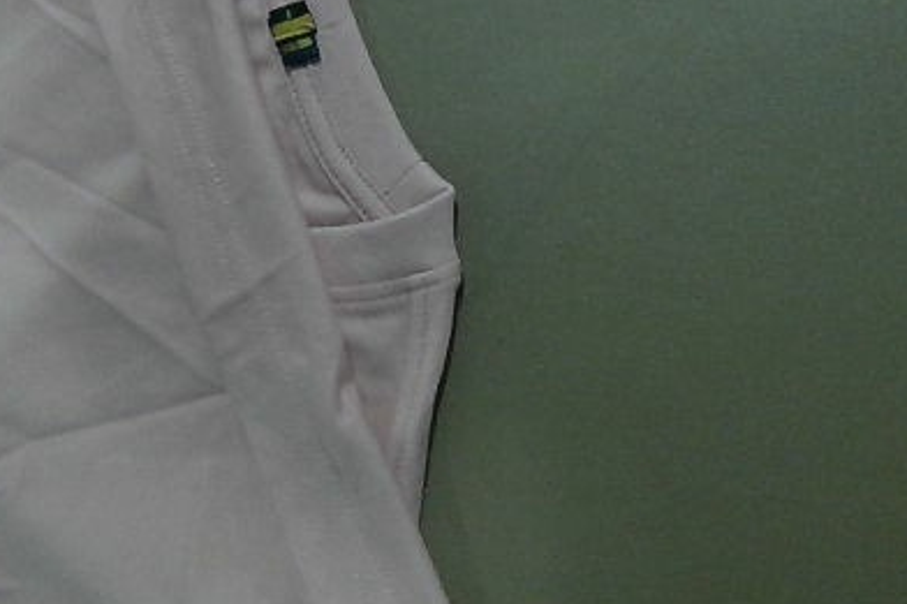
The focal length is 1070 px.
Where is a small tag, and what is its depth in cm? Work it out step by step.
Location: (295, 33)
Endpoints: (285, 4), (305, 64)
Apparent span = √((305 − 285)² + (64 − 4)²) = 63 px
Actual span ≈ 1.8 cm
Distance from the camera = focal length × actual span / apparent span = 1070 × 1.8 / 63 = 30.6 cm
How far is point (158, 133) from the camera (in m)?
0.298
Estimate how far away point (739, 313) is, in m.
0.265
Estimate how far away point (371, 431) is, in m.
0.275
